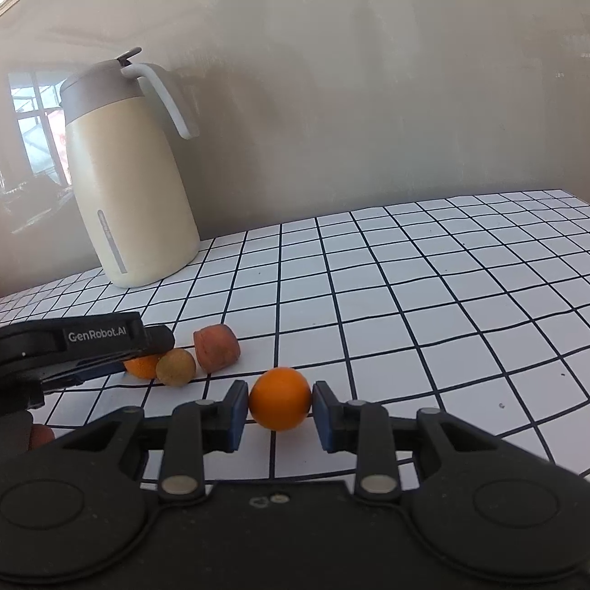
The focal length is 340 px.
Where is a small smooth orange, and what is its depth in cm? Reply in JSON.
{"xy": [279, 400], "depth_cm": 13.1}
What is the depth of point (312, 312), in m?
0.262
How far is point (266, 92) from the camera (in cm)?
37.5
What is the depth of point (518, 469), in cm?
5.3
